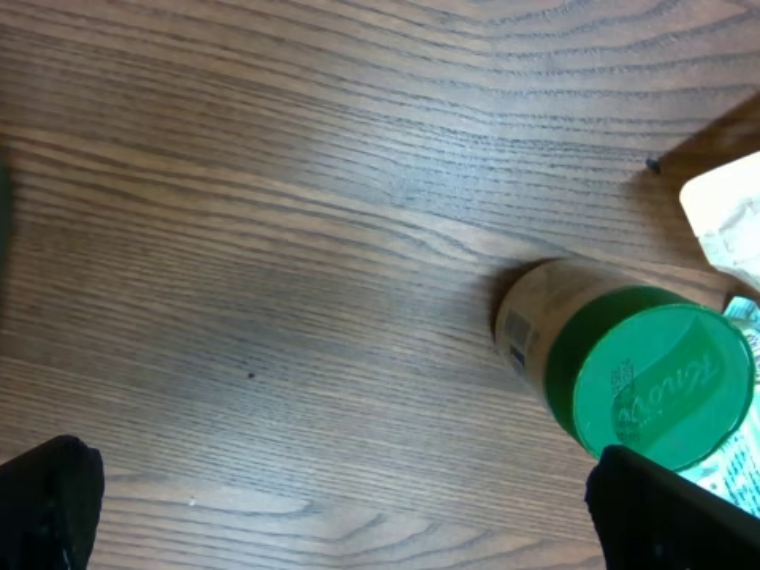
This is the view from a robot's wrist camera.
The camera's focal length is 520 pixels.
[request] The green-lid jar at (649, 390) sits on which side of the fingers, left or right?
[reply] Right.
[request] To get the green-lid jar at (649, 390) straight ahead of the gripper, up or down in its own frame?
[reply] Down.
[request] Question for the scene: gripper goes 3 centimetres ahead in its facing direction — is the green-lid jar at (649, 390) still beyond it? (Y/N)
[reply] Y.
